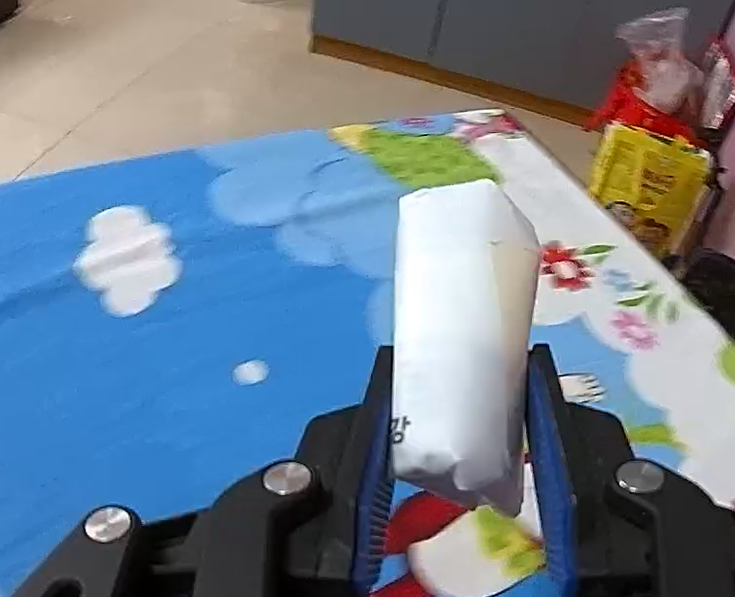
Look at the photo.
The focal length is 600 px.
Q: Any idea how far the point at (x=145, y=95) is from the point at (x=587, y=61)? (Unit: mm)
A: 1287 millimeters
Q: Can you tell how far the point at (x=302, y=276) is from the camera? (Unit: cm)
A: 33.8 centimeters
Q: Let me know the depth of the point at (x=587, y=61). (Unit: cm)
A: 155.0 centimeters
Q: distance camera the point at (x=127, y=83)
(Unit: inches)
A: 62.9 inches
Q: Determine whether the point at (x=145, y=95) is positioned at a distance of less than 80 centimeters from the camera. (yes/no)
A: no
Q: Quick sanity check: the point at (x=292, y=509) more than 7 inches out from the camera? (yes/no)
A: no
